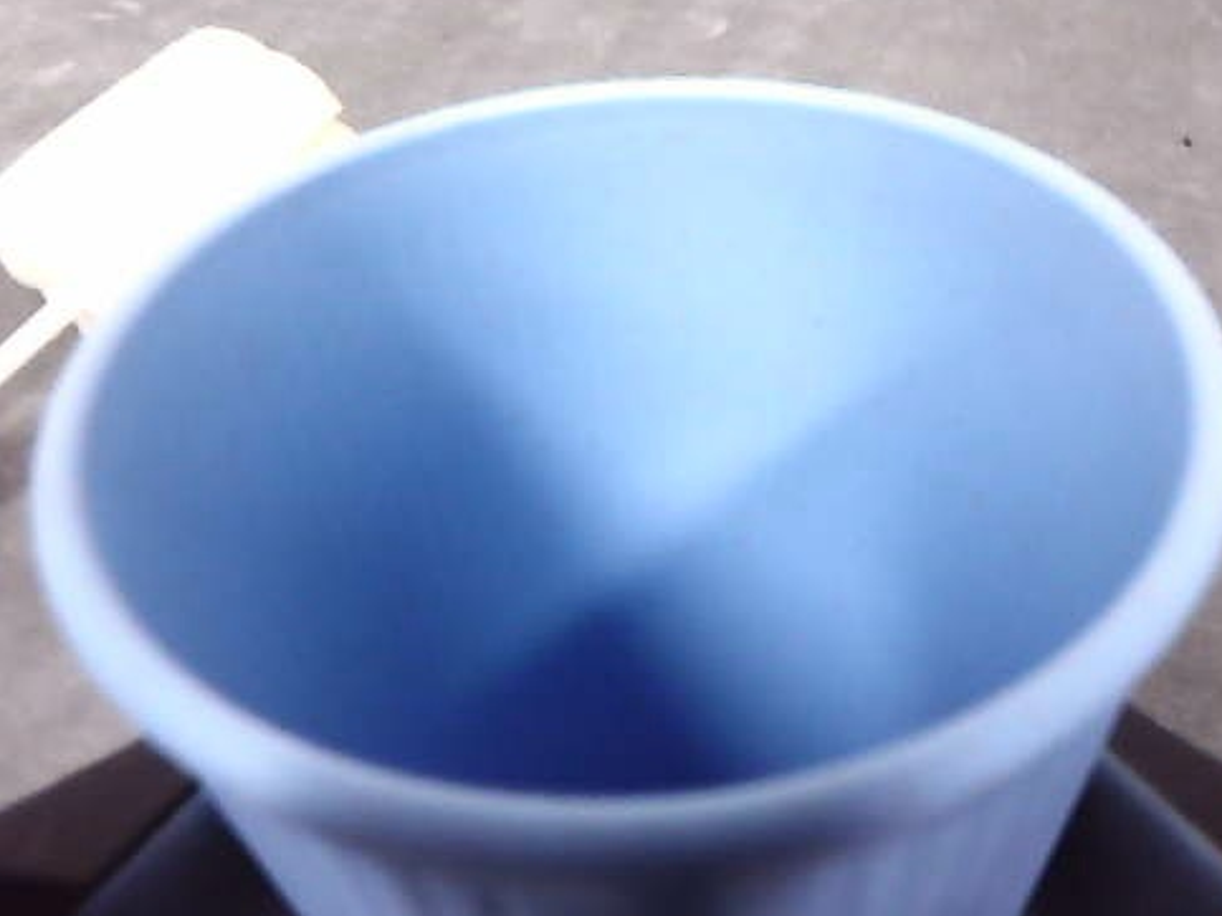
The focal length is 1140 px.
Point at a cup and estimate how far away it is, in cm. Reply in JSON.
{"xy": [641, 519], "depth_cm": 12.6}
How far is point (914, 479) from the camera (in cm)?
10.9
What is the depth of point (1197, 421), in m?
0.067
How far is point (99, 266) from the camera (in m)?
0.245
